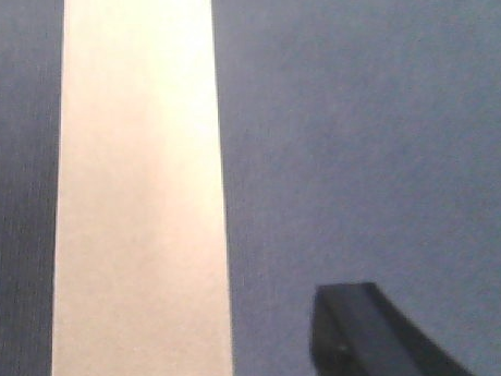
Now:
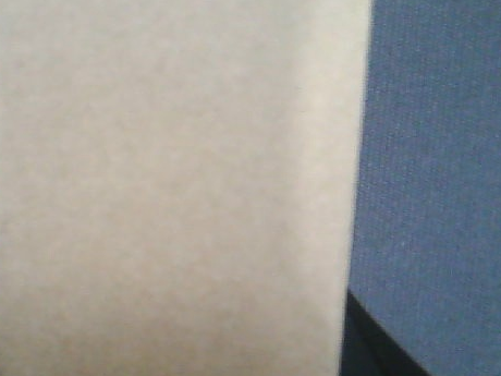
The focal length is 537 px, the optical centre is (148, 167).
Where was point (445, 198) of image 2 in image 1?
hidden
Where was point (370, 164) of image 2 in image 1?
[282, 342]
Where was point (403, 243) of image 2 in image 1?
out of view
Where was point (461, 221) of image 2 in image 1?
out of view
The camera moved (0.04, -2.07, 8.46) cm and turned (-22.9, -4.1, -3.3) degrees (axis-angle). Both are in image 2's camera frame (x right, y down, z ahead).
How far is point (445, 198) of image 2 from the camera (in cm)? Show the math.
Same point in image 1: hidden, so can't triangulate
Estimated depth ≈ 24.0 cm
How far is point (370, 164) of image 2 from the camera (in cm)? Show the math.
Same point in image 1: (282, 342)
Lens distortion: small
Without the rotation = (282, 342) rotated by (22.9, 4.1, 3.3) degrees = (312, 131)
Parallax in x = 312 - 370 = -58 px
Pixels from centre = 312 - 148 = 164 px
Depth = (focal length * move right - pixels from centre * move ahead) / parallax = (537 * 0.04 - 164 * 8.46) / (-58) = (21.48 - 1387.44) / (-58) = -1365.96 / (-58) = 23.6 cm
